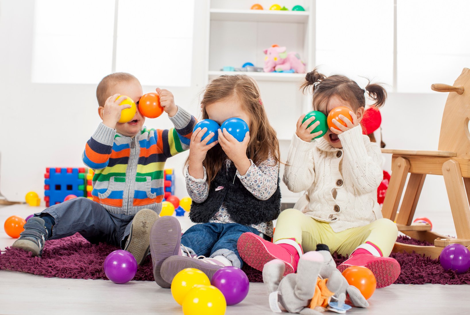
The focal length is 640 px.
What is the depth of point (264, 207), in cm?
154.3
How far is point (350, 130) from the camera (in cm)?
154.3
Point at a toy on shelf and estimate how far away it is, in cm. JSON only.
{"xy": [282, 60], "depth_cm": 295.8}
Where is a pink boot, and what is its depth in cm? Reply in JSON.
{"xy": [266, 252], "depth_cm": 133.2}
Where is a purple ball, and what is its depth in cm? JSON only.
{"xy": [231, 284], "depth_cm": 119.7}
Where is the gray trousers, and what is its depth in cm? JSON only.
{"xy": [88, 221], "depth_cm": 158.9}
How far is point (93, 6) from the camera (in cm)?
303.4
